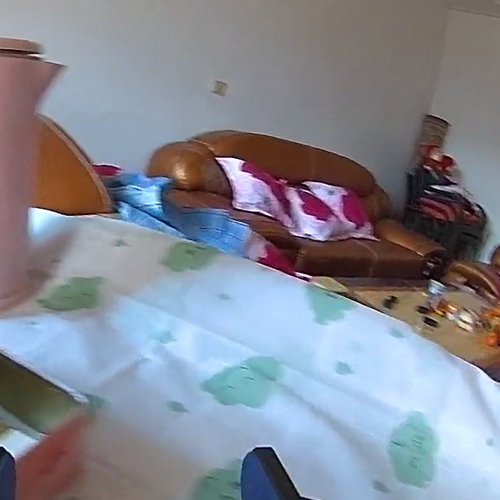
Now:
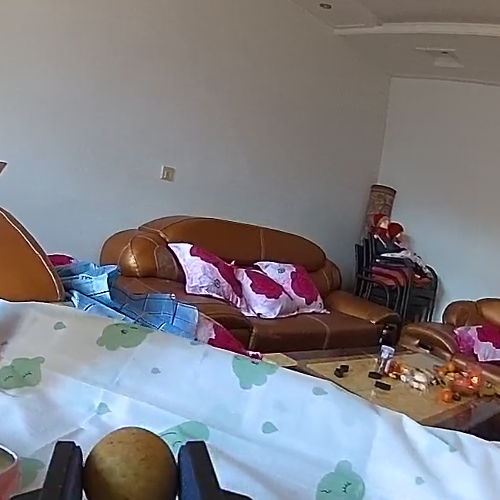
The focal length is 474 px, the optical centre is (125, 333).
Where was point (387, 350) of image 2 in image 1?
[436, 286]
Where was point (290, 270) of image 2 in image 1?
[341, 193]
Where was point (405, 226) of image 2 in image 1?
[456, 160]
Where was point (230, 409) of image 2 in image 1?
[303, 345]
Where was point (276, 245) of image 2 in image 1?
[326, 166]
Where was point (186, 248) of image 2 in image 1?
[237, 163]
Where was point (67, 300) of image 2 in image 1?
[115, 213]
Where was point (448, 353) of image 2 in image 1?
[494, 295]
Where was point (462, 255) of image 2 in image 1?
out of view
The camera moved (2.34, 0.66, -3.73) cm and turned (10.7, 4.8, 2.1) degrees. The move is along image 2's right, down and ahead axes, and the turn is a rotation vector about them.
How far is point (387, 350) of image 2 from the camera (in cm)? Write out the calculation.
Same point in image 1: (436, 286)
Lens distortion: too large to triangulate
Depth ≈ 172.2 cm
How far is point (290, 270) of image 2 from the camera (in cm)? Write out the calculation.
Same point in image 1: (341, 193)
Lens distortion: too large to triangulate
Depth ≈ 306.4 cm
